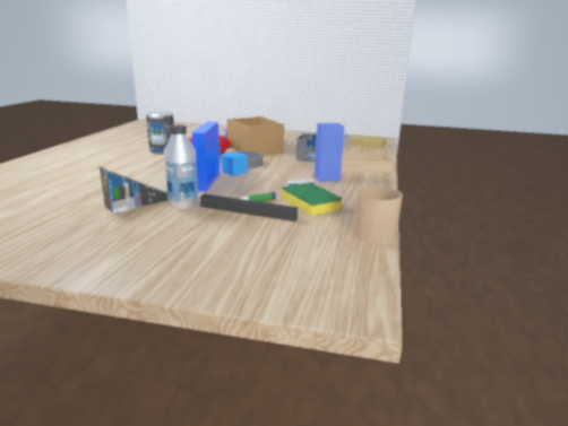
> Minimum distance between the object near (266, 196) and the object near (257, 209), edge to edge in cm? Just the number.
0.9
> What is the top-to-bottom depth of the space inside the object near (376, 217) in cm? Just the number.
7.5
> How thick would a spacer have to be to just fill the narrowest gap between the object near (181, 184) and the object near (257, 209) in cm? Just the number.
1.0
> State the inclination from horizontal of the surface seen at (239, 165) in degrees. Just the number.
90
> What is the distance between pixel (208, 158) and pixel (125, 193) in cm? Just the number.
20.0
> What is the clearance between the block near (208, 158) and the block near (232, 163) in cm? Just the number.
1.1
